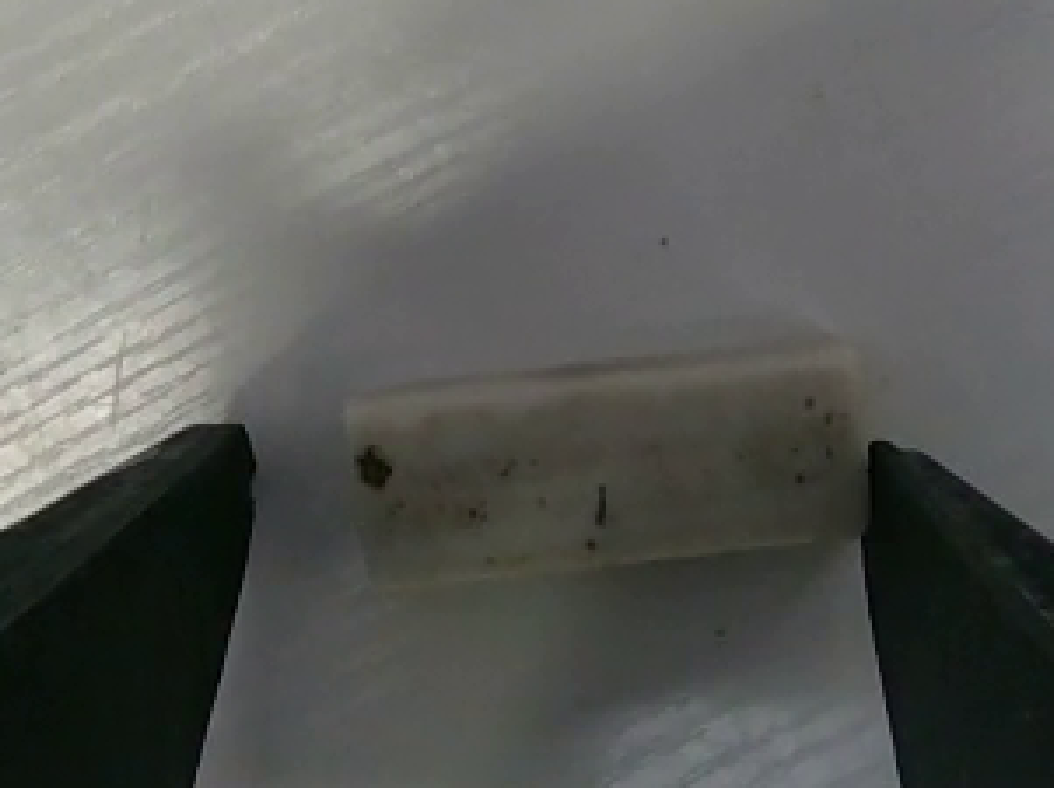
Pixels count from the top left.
Query: What's the camera's distance to the small off-white rectangular block at pixel x=597, y=464 (inches)?
Result: 6 in.
Query: The small off-white rectangular block at pixel x=597, y=464, length end to end (inches)?
Result: 2 in.
